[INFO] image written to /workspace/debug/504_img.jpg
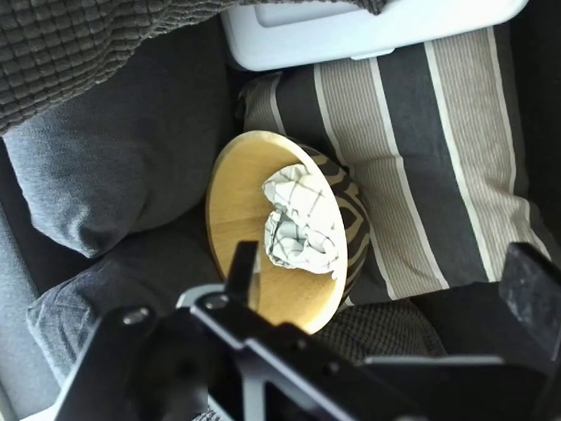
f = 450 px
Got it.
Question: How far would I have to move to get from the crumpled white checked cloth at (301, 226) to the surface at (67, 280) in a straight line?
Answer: 13.8 inches.

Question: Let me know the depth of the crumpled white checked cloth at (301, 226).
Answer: 28.7 inches.

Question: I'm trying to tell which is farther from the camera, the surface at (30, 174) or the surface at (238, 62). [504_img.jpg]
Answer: The surface at (238, 62).

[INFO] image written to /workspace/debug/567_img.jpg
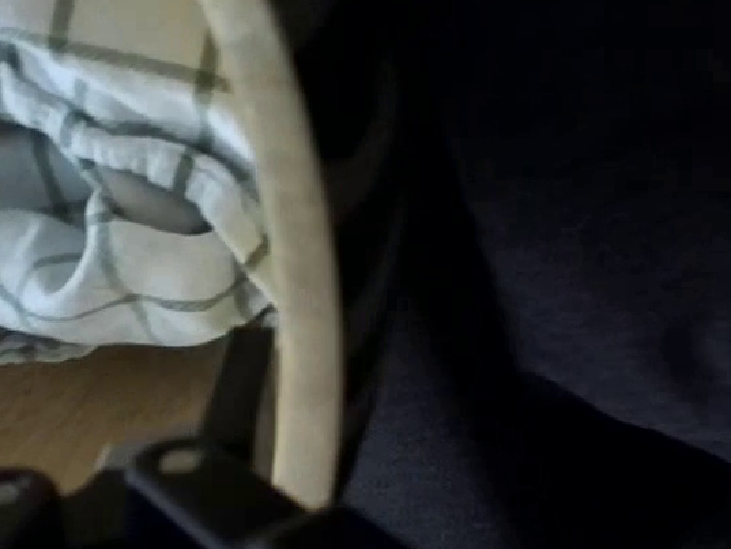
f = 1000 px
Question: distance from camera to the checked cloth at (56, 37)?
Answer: 10.4 inches.

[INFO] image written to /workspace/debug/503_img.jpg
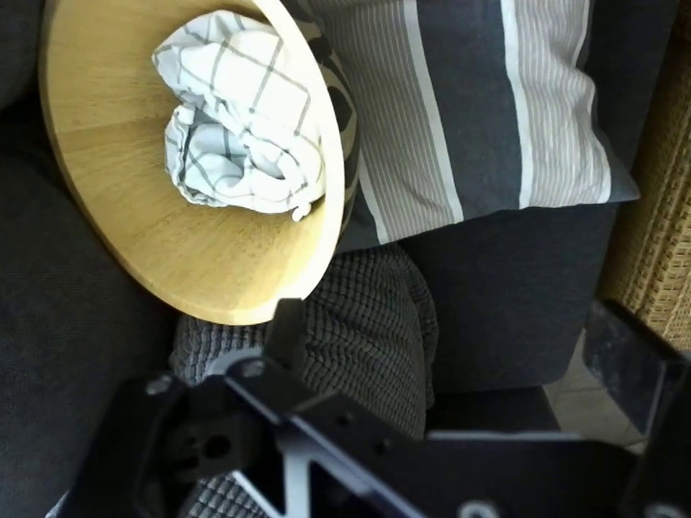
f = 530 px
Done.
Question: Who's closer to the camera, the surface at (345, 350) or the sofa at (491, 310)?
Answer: The surface at (345, 350).

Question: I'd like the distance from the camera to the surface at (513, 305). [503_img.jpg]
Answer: 32.6 inches.

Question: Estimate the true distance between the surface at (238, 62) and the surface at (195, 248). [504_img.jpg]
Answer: 12.1 inches.

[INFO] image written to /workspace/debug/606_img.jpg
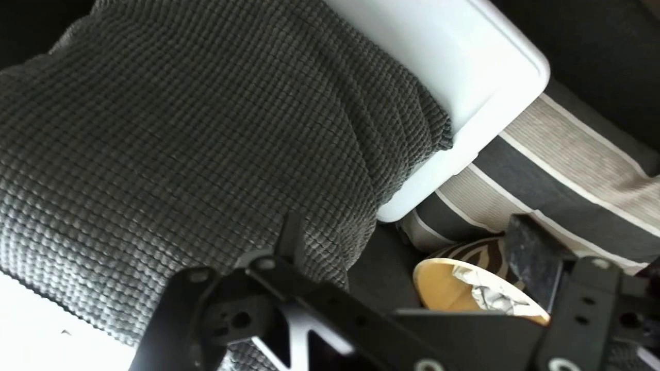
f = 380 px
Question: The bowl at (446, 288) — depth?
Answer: 33.4 inches.

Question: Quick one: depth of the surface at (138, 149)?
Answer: 16.5 inches.

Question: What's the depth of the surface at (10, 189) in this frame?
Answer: 14.7 inches.

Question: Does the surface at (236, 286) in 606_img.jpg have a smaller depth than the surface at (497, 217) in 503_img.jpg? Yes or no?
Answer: Yes.

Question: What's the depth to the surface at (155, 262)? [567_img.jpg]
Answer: 11.2 inches.

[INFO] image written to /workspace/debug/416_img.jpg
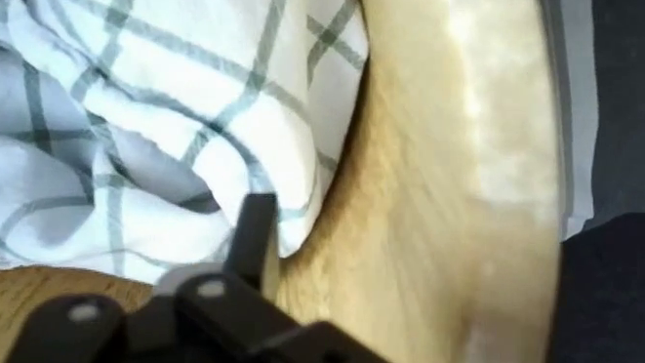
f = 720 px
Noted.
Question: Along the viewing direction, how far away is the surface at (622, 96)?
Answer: 11.3 inches.

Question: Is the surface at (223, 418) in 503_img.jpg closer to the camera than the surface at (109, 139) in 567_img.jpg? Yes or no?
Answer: Yes.

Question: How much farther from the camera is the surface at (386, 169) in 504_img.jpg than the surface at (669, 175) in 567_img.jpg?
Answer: 14.6 inches.

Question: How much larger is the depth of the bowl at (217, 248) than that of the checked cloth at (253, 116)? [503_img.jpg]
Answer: 2.7 inches.

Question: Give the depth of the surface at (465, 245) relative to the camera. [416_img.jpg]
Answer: 4.8 inches.

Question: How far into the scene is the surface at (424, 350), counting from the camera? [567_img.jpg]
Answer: 14.8 inches.

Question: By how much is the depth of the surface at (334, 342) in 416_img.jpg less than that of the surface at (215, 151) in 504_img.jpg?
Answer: 24.4 inches.

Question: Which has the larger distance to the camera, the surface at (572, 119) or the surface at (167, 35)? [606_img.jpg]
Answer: The surface at (572, 119).

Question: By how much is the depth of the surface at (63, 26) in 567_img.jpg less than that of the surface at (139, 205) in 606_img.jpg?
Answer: 5.4 inches.

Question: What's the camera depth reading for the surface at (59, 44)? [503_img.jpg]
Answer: 17.2 inches.

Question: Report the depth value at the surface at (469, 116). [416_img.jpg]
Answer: 4.4 inches.

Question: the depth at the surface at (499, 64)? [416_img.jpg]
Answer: 4.2 inches.

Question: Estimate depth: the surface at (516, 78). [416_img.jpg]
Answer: 4.1 inches.

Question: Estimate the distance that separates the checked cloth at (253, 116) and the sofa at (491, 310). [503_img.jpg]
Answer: 21.1 inches.

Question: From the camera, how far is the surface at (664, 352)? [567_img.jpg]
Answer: 13.1 inches.

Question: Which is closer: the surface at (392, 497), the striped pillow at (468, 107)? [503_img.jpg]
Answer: The surface at (392, 497).

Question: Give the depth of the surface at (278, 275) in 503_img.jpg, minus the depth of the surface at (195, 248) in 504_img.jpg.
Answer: -12.6 inches.

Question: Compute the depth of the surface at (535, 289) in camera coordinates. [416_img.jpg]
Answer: 4.5 inches.

